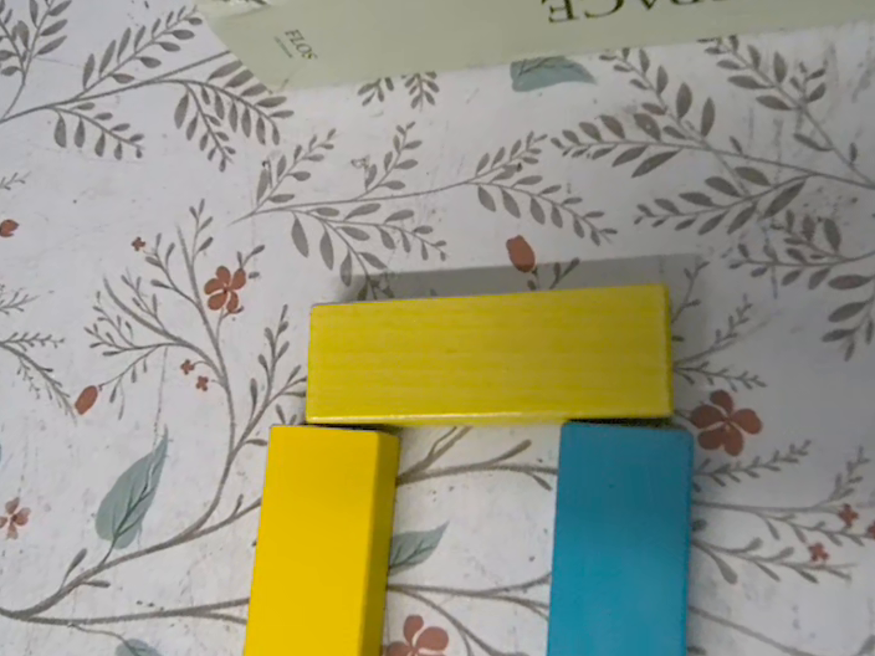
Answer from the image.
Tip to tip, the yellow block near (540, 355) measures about 0.089 m.
